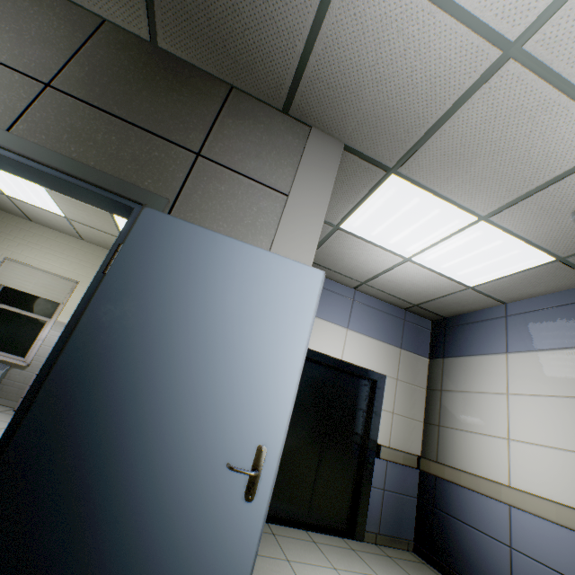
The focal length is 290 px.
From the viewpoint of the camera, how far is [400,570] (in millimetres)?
3170

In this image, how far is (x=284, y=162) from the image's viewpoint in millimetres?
2111

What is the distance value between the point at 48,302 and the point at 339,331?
5.79 metres

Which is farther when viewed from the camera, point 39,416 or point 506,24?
point 506,24

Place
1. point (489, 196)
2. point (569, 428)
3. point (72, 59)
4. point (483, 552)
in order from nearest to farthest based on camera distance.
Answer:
point (72, 59) < point (489, 196) < point (569, 428) < point (483, 552)

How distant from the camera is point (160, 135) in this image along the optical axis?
1854 millimetres

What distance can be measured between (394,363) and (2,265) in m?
7.46

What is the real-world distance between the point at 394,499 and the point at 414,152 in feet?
14.3

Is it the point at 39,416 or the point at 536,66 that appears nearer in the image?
the point at 39,416

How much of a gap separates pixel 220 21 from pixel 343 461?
4789mm

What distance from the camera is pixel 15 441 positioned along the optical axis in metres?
1.15

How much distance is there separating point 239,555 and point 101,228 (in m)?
5.62

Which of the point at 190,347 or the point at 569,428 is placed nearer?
the point at 190,347

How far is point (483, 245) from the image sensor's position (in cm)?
297

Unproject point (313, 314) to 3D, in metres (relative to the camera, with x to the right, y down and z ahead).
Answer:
(0.14, 0.15, 1.61)

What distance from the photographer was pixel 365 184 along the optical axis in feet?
8.71

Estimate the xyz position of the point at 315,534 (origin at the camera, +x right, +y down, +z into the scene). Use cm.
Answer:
(34, 297, 346)

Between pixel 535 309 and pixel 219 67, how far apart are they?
4205mm

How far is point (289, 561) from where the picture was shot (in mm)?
2666

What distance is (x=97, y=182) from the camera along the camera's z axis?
1.61 meters

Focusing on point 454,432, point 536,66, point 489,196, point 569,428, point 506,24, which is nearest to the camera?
point 506,24

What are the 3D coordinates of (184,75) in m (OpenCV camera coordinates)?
(-0.73, -1.51, 2.05)

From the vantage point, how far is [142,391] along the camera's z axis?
130 centimetres
